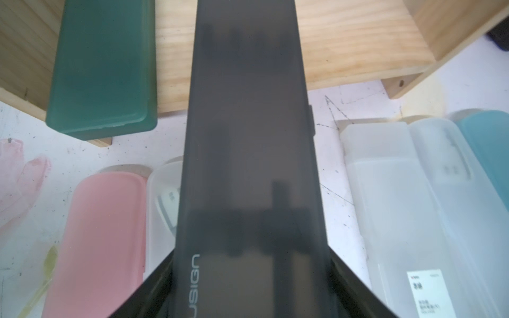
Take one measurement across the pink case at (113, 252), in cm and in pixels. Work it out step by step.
Physical size: about 8.2 cm
Opposite edges: (62, 239), (144, 260)
Size in pixels = sqrt((144 - 62)^2 + (260 - 239)^2) = 85 px
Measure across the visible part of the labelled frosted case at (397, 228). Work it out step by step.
Physical size: about 8.0 cm
Opposite edges: (365, 242), (438, 212)
Size in pixels = sqrt((438 - 365)^2 + (242 - 212)^2) = 79 px
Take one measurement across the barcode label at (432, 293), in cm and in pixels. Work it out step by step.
Physical size: about 3.2 cm
Opposite edges: (414, 299), (447, 290)
Size in pixels = sqrt((447 - 414)^2 + (299 - 290)^2) = 34 px
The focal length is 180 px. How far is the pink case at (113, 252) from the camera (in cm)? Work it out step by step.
Depth = focal length * physical size / size in pixels = 180 * 8.2 / 85 = 17.4 cm
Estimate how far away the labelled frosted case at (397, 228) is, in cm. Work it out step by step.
Depth = focal length * physical size / size in pixels = 180 * 8.0 / 79 = 18.2 cm
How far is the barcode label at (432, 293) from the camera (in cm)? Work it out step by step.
Depth = focal length * physical size / size in pixels = 180 * 3.2 / 34 = 16.9 cm
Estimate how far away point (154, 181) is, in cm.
19.1
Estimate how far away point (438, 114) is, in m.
0.245
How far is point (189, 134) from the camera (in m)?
0.096
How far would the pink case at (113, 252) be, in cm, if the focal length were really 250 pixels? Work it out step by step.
Depth = focal length * physical size / size in pixels = 250 * 8.2 / 85 = 24.1 cm
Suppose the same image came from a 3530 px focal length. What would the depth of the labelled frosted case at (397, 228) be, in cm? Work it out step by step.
Depth = focal length * physical size / size in pixels = 3530 * 8.0 / 79 = 357.5 cm
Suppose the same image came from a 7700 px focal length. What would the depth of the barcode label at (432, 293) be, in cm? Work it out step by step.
Depth = focal length * physical size / size in pixels = 7700 * 3.2 / 34 = 724.7 cm
